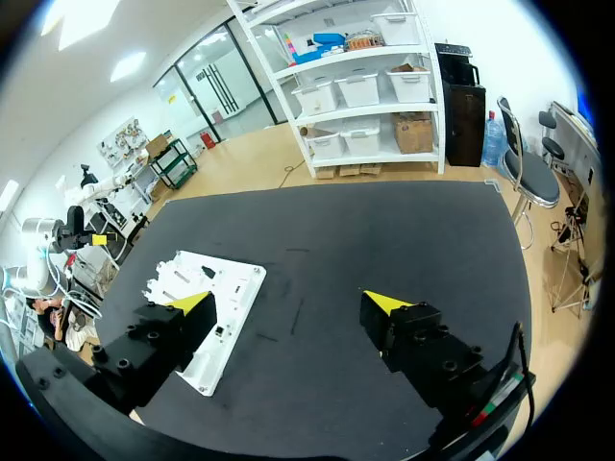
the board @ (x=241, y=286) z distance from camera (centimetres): 32.0
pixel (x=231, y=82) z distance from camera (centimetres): 257.4
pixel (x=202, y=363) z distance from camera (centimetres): 24.8
